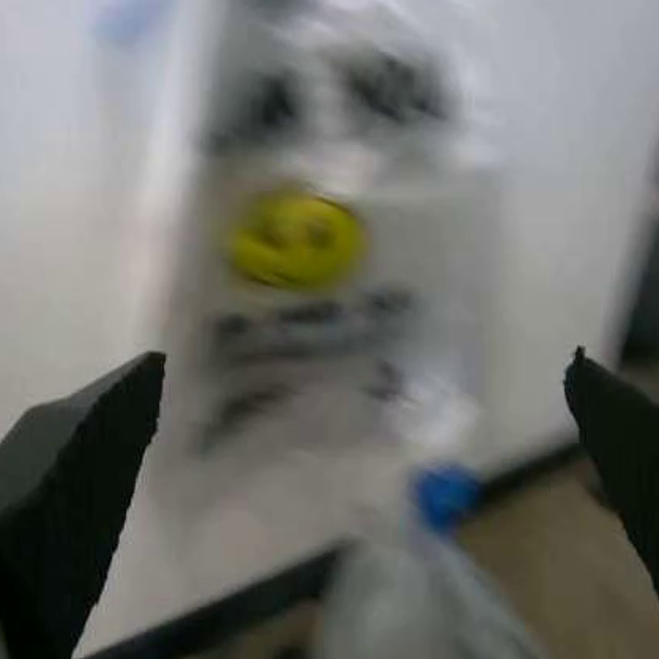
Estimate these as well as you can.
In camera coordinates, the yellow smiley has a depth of 0.420 m.
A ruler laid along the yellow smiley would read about 0.103 m.
